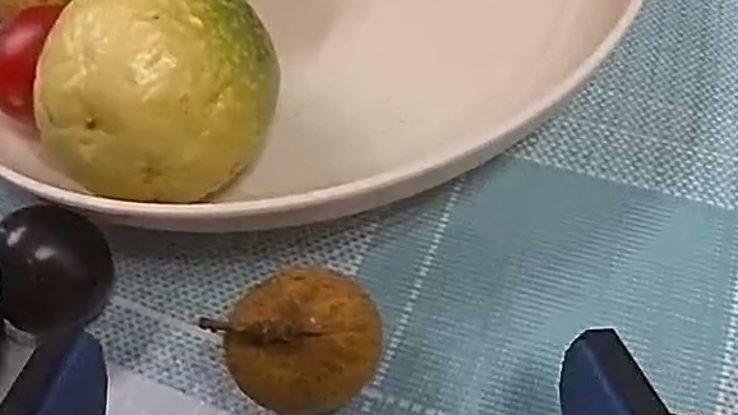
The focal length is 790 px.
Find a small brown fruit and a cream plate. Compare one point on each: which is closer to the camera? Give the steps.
Small brown fruit: pixel (305, 342), depth: about 12.7 cm
Cream plate: pixel (423, 58), depth: about 19.4 cm
Compare the depths: 12.7 < 19.4
Answer: small brown fruit
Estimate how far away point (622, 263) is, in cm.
15.4
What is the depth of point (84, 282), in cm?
14.1
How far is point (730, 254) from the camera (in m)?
0.151
